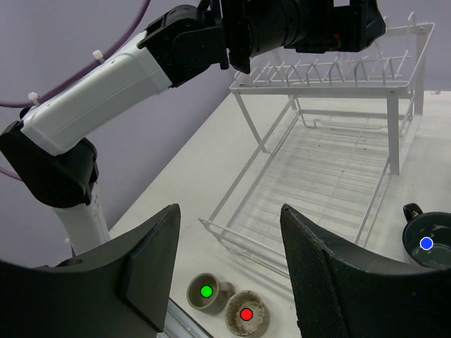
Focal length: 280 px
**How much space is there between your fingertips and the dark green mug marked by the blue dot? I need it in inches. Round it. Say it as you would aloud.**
Sixteen inches

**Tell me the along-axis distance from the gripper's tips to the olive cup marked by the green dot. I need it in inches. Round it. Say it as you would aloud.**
Three inches

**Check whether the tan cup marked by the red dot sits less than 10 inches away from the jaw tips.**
No

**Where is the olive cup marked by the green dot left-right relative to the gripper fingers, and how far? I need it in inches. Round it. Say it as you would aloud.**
Two inches left

